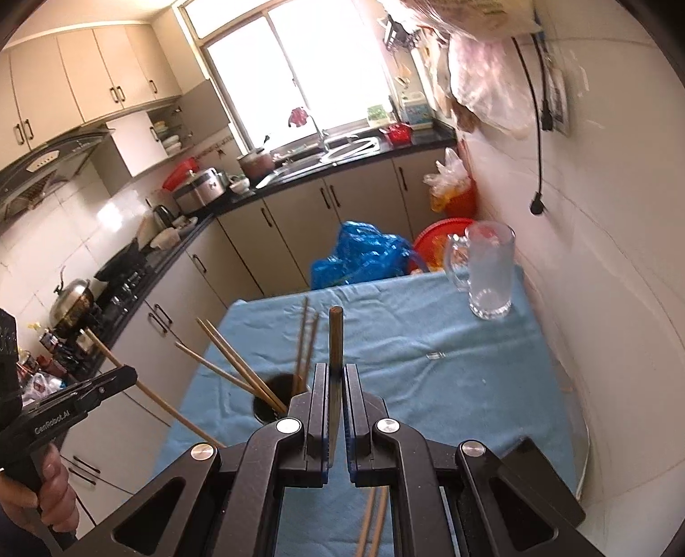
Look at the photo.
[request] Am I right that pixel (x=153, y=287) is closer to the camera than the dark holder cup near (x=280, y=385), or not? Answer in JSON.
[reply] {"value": false}
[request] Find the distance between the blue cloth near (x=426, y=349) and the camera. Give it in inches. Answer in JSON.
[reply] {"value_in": 17.0}
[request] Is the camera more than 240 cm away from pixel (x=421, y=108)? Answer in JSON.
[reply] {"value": false}
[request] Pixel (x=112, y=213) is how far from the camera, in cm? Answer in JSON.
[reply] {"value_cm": 127.8}
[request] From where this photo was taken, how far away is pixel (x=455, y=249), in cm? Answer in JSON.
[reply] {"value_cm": 43.9}
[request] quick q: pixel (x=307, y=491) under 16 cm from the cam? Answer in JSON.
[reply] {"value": false}
